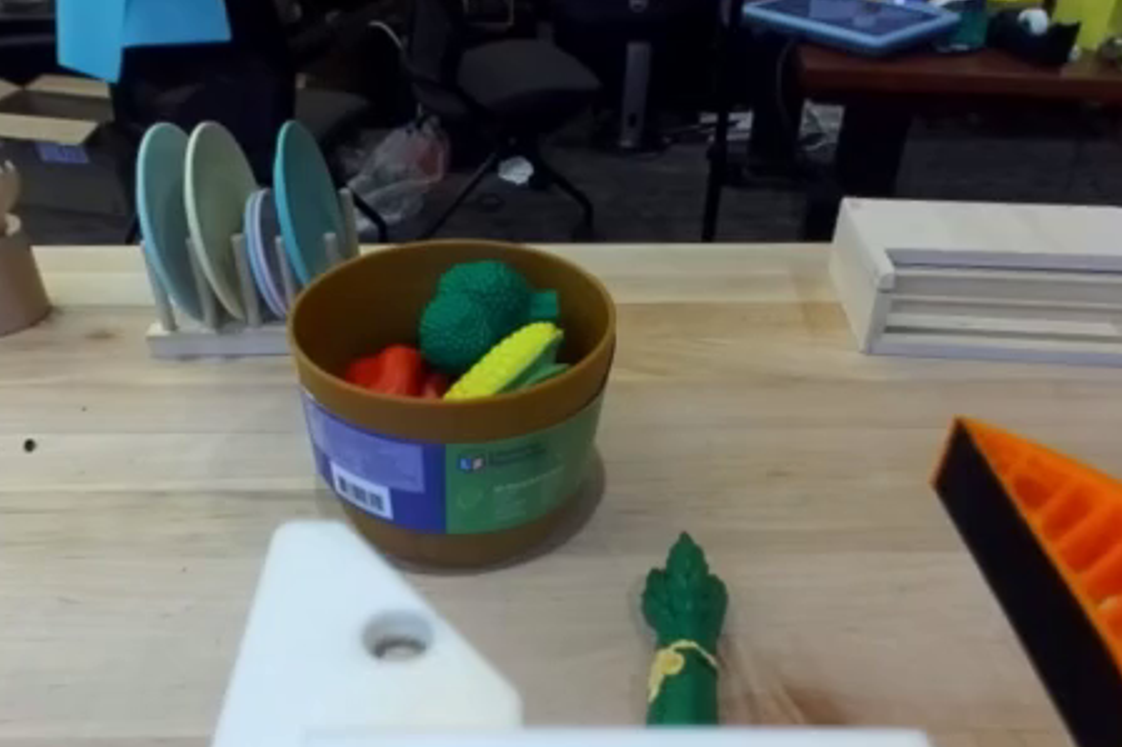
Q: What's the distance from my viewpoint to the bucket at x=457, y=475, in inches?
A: Maybe 14.1 inches.
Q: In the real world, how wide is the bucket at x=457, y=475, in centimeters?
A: That'd be about 12.0 centimeters.
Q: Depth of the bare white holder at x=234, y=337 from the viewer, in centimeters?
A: 53.6 centimeters from the camera.
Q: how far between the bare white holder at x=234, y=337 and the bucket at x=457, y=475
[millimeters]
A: That's roughly 239 millimeters.
